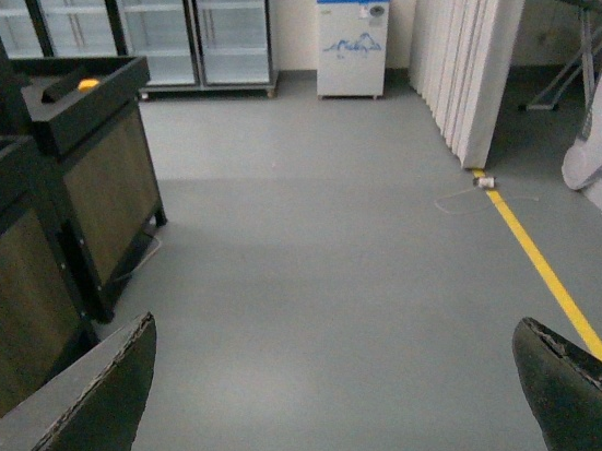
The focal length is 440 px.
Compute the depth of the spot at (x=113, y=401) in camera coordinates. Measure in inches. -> approx. 3.1 in
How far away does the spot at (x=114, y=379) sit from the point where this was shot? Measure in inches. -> approx. 3.1 in
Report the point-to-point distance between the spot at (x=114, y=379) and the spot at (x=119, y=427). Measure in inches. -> approx. 0.4 in
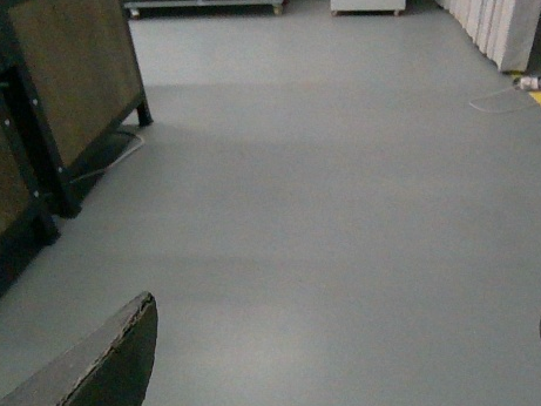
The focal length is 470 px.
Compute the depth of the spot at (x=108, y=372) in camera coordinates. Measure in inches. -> approx. 3.2 in
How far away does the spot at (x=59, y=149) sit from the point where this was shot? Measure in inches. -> approx. 49.7 in
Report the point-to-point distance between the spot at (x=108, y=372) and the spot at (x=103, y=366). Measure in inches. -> approx. 0.1 in
